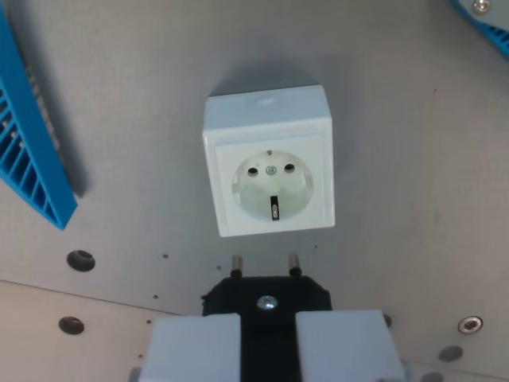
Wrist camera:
### Compute the depth of the drilled metal plate at (x=128, y=71) in camera coordinates. Answer in m. Roughly is fine. Tell me briefly.
0.25 m.

### gripper aperture needed for the white socket, in m? Roughly is fine. Tell me briefly.
Around 0.06 m across.

### What distance is the white socket from the camera at, in m? Roughly is fine. Answer in a sentence.
The camera is 0.22 m from the white socket.

### Measure the white socket at (x=267, y=139) to the drilled metal plate at (x=128, y=71), straight line. Answer in m. Roughly is fine. Tell me briefly.
Just about 0.09 m.

